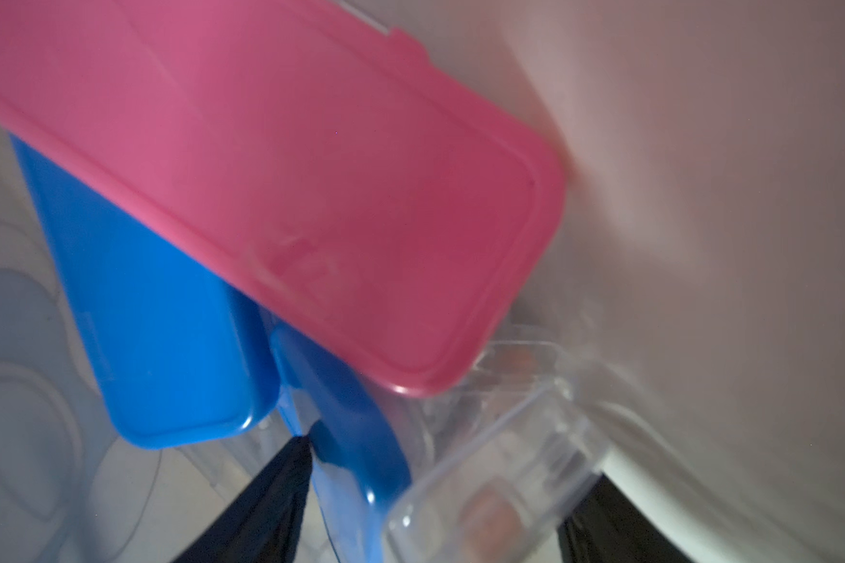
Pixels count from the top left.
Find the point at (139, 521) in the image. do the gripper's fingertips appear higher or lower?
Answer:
higher
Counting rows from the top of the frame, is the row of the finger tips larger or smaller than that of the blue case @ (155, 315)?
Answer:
larger
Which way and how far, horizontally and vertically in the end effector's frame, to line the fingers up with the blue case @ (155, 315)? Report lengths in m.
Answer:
0.070 left, then 0.041 up
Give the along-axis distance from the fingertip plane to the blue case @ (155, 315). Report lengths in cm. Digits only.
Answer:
0.9
